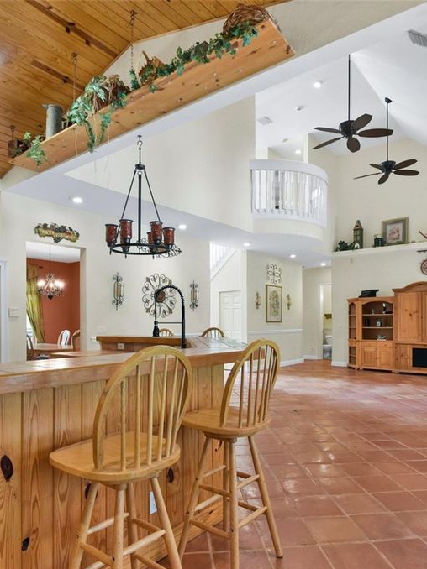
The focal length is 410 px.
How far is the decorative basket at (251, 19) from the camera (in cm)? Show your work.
Endpoints: (222, 29), (272, 17)
True size ≈ 27.1 cm
Size in the image = √((272 − 222)² + (29 − 17)²) = 51 px
Depth = focal length × true size / size in the image = 410 × 27.1 / 51 = 217.9 cm
